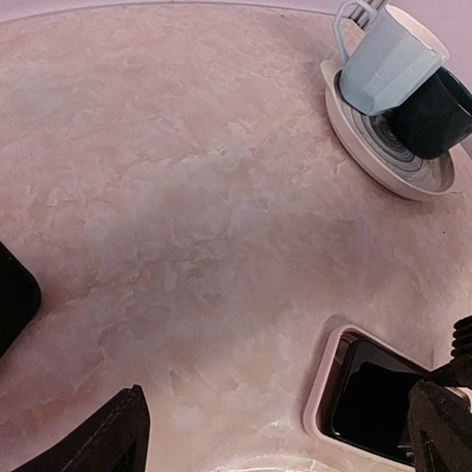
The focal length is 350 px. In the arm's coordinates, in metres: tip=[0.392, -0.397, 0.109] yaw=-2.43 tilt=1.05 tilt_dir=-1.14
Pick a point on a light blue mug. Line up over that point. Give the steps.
Light blue mug: at (397, 53)
Going straight down, the gripper lands at: (197, 412)
Offset right in the picture ≈ 0.128 m
Offset up in the picture ≈ 0.283 m
Picture right, in the arm's axes = (cos(yaw), sin(yaw)) = (cos(-2.43), sin(-2.43)) = (-0.757, -0.653)
Picture up, in the arm's axes = (-sin(yaw), cos(yaw)) = (0.653, -0.757)
Move = offset right × picture right + offset up × picture up = 0.128 × (-0.757, -0.653) + 0.283 × (0.653, -0.757) = (0.088, -0.298) m
Target = tip + move = (0.392, -0.397) + (0.088, -0.298) = (0.480, -0.695) m
Distance to move = √(0.088² + (-0.298)²) = 0.311 m
Lined up already (within 0.02 m)? 0.311 ≥ 0.02, so no
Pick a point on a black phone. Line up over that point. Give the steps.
Black phone: at (367, 412)
Going straight down, the gripper lands at: (197, 412)
Offset right in the picture ≈ 0.108 m
Offset up in the picture ≈ -0.002 m
Picture right, in the arm's axes = (cos(yaw), sin(yaw)) = (cos(-2.43), sin(-2.43)) = (-0.757, -0.653)
Picture up, in the arm's axes = (-sin(yaw), cos(yaw)) = (0.653, -0.757)
Move = offset right × picture right + offset up × picture up = 0.108 × (-0.757, -0.653) + (-0.002) × (0.653, -0.757) = (-0.083, -0.069) m
Target = tip + move = (0.392, -0.397) + (-0.083, -0.069) = (0.309, -0.466) m
Distance to move = √((-0.083)² + (-0.069)²) = 0.108 m
Lined up already (within 0.02 m)? 0.108 ≥ 0.02, so no
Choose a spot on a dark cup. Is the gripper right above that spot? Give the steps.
Dark cup: at (441, 112)
Going straight down, the gripper lands at: (197, 412)
Offset right in the picture ≈ 0.206 m
Offset up in the picture ≈ 0.267 m
Picture right, in the arm's axes = (cos(yaw), sin(yaw)) = (cos(-2.43), sin(-2.43)) = (-0.757, -0.653)
Picture up, in the arm's axes = (-sin(yaw), cos(yaw)) = (0.653, -0.757)
Move = offset right × picture right + offset up × picture up = 0.206 × (-0.757, -0.653) + 0.267 × (0.653, -0.757) = (0.018, -0.337) m
Target = tip + move = (0.392, -0.397) + (0.018, -0.337) = (0.410, -0.734) m
Distance to move = √(0.018² + (-0.337)²) = 0.337 m
Lined up (within 0.02 m)? 0.337 ≥ 0.02, so no
